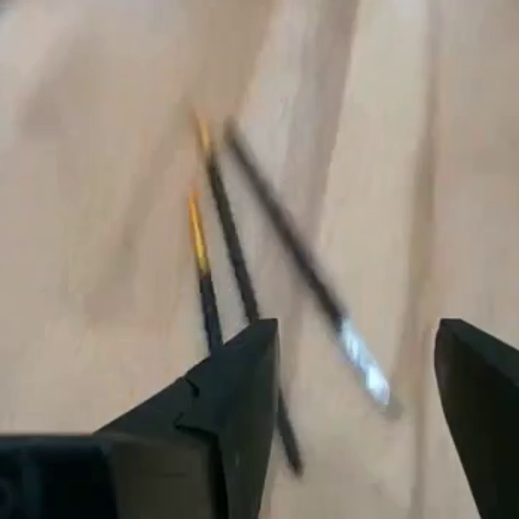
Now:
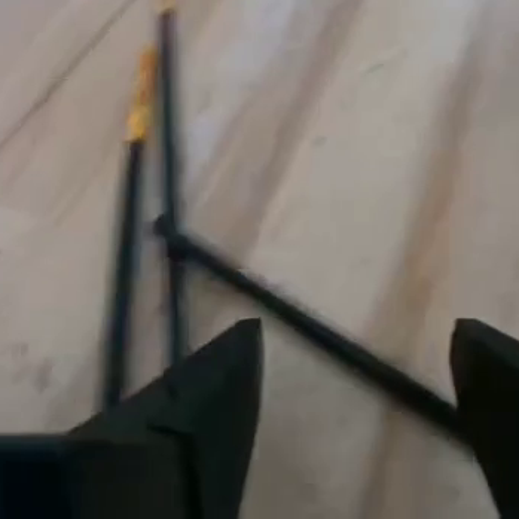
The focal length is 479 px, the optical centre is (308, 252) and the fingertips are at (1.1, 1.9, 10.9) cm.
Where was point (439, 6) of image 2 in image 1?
[398, 96]
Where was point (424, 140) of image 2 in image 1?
[407, 212]
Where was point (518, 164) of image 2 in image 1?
[477, 218]
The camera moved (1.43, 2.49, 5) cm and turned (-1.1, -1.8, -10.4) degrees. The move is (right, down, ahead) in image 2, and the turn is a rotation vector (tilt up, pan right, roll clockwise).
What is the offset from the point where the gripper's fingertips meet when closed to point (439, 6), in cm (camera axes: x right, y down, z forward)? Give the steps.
Match in image 1: (398, 96)
Lens distortion: small
With the camera's turn undone = (398, 96) rotated by (1.1, 1.8, 10.4) degrees = (442, 105)
Parallax in y = 105 - 6 = 99 px
Pixels from centre = 105 - 252 = -147 px
Depth = (focal length × move down - pixels from centre × move ahead) / parallax = (479 × 2.49 - (-147) × 5) / 99 = (1192.71 - (-735)) / 99 = 1927.71 / 99 = 19.5 cm
Right of the camera = (x - centre x) × depth / focal length = (439 - 308) × 19.5 / 479 = 5.3 cm
Down from the camera = (y - centre y) × depth / focal length = (6 - 252) × 19.5 / 479 = -10.0 cm
Offset = (right, down, depth) - fingertips = (5.3, -10.0, 19.5) - (1.1, 1.9, 10.9) = (4.2, -11.9, 8.6) cm
Between the fingers? no
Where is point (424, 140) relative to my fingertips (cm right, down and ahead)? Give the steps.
Match in image 1: (407, 212)
Lens distortion: small
With the camera's turn undone = (407, 212) rotated by (1.1, 1.8, 10.4) degrees = (429, 223)
Parallax in y = 223 - 140 = 83 px
Pixels from centre = 223 - 252 = -29 px
Depth = (focal length × move down - pixels from centre × move ahead) / parallax = (479 × 2.49 - (-29) × 5) / 83 = (1192.71 - (-145)) / 83 = 1337.71 / 83 = 16.1 cm
Right of the camera = (x - centre x) × depth / focal length = (424 - 308) × 16.1 / 479 = 3.9 cm
Down from the camera = (y - centre y) × depth / focal length = (140 - 252) × 16.1 / 479 = -3.8 cm
Offset = (right, down, depth) - fingertips = (3.9, -3.8, 16.1) - (1.1, 1.9, 10.9) = (2.8, -5.7, 5.2) cm
Between the fingers? no
